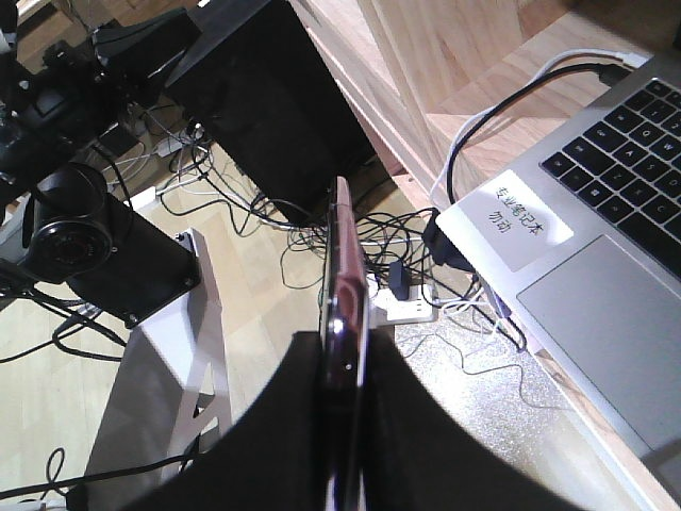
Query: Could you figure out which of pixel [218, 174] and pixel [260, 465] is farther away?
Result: pixel [218, 174]
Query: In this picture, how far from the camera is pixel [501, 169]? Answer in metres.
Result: about 0.43 meters
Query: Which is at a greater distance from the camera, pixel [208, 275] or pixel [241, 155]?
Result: pixel [241, 155]
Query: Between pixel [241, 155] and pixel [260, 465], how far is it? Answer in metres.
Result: about 1.35 meters
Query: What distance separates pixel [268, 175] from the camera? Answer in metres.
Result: about 1.45 meters
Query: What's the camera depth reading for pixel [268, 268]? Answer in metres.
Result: about 1.57 meters
